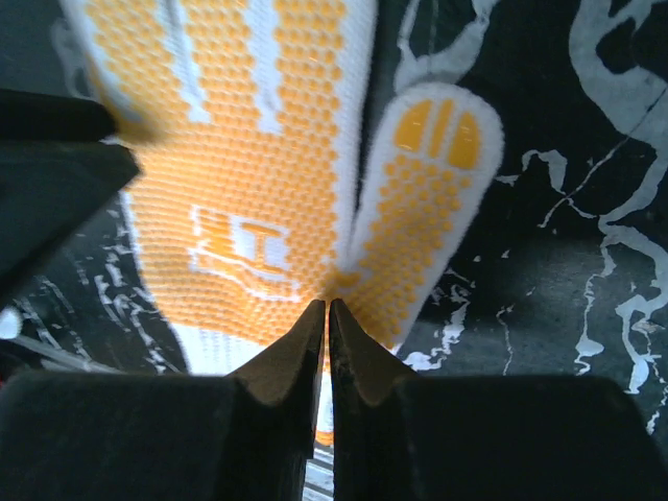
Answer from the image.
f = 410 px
The photo places the point at <23, 81> at a depth of 16.7 cm.
In camera coordinates, the point at <491, 88> has a depth of 9.8 cm.
In camera coordinates, the point at <595, 58> has a depth of 8.7 cm.
The distance from the camera to the point at <43, 97> is 13.8 cm.
In this image, the depth of the point at <631, 272> is roughly 10.7 cm.
